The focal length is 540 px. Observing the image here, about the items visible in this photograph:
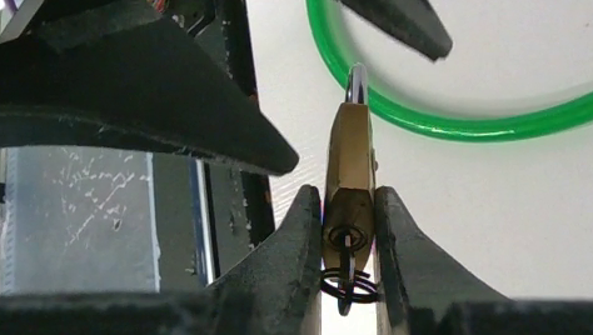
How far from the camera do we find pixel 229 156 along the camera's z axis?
6.79 inches

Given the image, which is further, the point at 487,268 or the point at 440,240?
the point at 440,240

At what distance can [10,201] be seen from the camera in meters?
0.77

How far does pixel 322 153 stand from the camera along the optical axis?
0.35 meters

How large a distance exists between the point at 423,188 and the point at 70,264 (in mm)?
443

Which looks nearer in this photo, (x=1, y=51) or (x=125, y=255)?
(x=1, y=51)

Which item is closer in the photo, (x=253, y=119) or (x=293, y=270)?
(x=293, y=270)

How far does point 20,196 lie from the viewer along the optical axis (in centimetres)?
74.3

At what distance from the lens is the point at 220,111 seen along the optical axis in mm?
181

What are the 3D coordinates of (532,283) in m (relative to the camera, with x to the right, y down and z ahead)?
(0.109, 0.054, 0.242)

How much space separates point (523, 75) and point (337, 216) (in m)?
0.18

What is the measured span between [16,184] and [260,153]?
68.0 cm

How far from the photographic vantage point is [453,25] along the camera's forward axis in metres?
0.29

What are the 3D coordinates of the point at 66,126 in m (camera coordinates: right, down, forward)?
(-0.060, -0.011, 0.147)

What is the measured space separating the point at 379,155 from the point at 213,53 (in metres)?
0.20

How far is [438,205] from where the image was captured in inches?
11.17

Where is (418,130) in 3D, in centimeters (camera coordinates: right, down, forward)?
(6.7, -2.0, 28.9)

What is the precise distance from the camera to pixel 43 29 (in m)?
0.15

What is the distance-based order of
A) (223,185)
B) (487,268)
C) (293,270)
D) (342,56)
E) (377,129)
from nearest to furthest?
(293,270), (487,268), (377,129), (342,56), (223,185)

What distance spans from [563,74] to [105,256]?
1.483 ft

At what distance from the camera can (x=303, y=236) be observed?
107mm

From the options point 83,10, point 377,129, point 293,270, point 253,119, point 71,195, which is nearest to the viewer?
point 293,270

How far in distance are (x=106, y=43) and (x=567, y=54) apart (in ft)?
0.65
